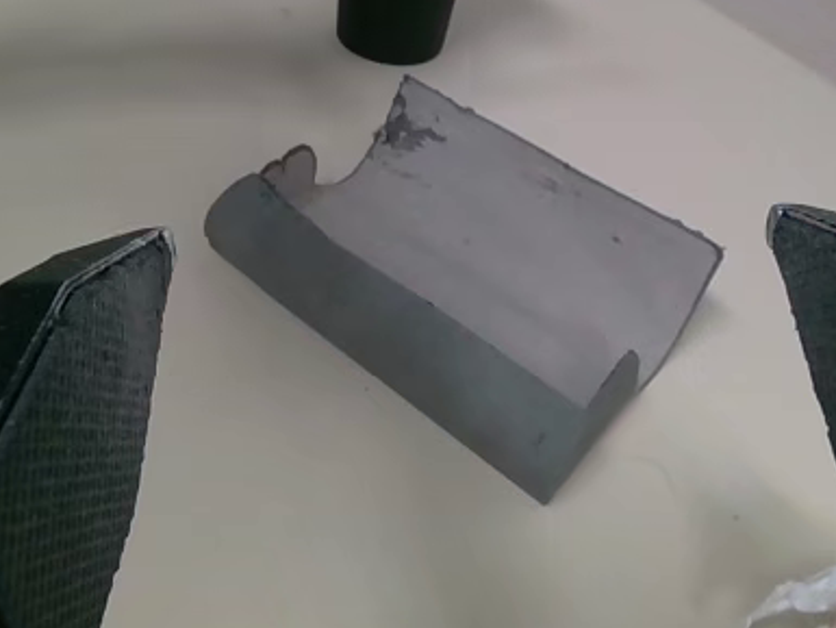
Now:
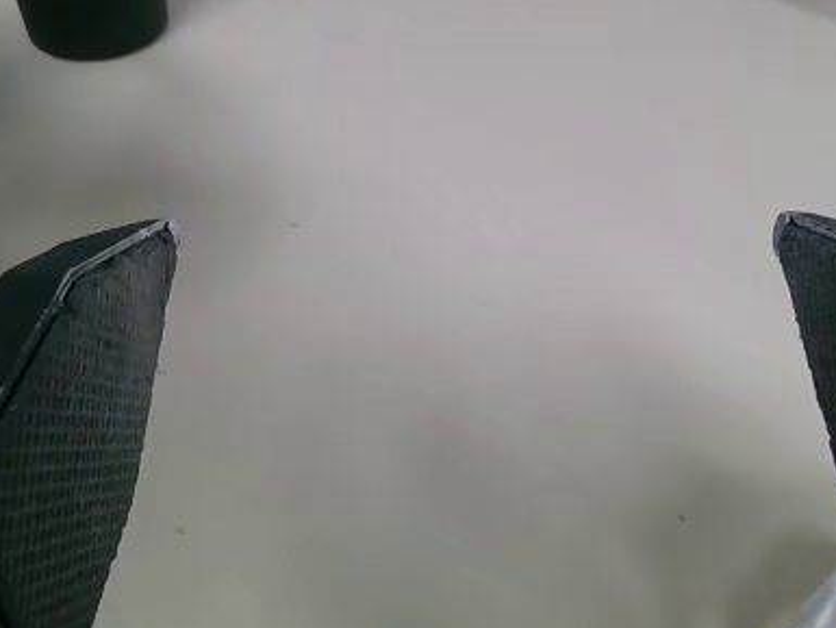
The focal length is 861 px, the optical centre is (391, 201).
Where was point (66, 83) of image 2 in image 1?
[350, 73]
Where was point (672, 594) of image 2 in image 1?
[697, 543]
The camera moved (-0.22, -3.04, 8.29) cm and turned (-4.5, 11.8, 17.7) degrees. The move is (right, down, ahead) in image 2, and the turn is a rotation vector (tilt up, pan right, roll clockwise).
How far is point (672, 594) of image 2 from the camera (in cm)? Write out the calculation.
Match in image 1: (697, 543)
Lens distortion: small
Corrected for the turn = (697, 543) rotated by (4.5, -11.8, -17.7) degrees = (577, 377)
Parallax in y = 377 - 594 = -217 px
Pixels from centre = 377 - 201 = 176 px
Depth = (focal length · move down - pixels from centre · move ahead) / parallax = (861 · (-3.04) - 176 · 8.29) / (-217) = (-2617.44 - 1459.04) / (-217) = -4076.48 / (-217) = 18.8 cm
